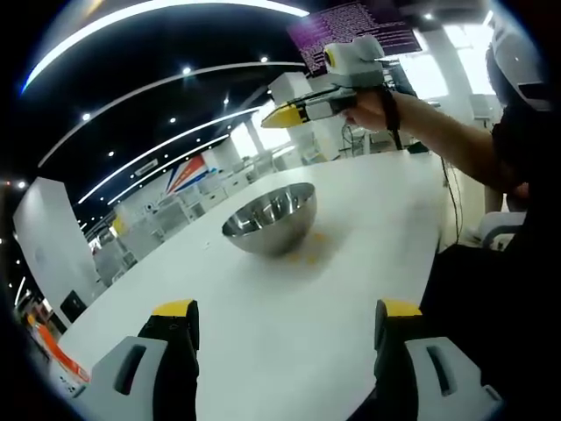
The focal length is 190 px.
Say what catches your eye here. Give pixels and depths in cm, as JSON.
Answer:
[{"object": "white table", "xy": [368, 228], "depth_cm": 31.6}]

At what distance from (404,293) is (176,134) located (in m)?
5.70

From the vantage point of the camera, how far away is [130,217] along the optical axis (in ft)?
17.76

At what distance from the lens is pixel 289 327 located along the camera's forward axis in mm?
200

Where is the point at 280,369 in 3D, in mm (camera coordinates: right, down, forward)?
(-7, 166, 148)

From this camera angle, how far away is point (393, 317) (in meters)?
0.07

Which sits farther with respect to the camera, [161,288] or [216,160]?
[216,160]

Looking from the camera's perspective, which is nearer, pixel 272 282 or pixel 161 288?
pixel 272 282

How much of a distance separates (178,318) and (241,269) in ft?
1.00

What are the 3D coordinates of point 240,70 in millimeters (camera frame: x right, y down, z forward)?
(-969, -2979, 2923)

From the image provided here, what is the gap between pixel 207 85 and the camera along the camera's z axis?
9.473ft

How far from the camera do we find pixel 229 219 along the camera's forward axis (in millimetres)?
394

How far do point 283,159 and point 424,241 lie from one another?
3.08 meters

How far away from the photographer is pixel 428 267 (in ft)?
0.59

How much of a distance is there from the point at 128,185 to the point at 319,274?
7.27 m

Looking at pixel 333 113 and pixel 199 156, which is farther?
pixel 199 156

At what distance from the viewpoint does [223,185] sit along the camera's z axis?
8.352ft

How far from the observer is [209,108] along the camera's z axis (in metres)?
3.90
